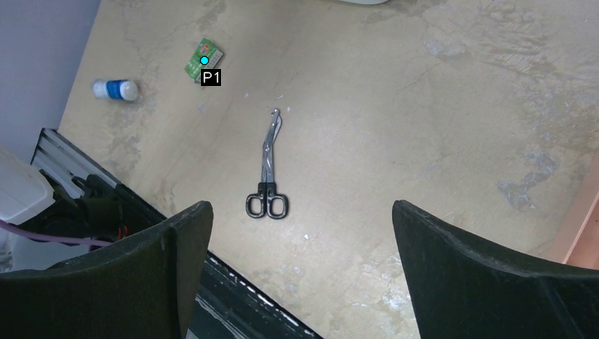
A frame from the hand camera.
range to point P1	440 mm
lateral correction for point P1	left
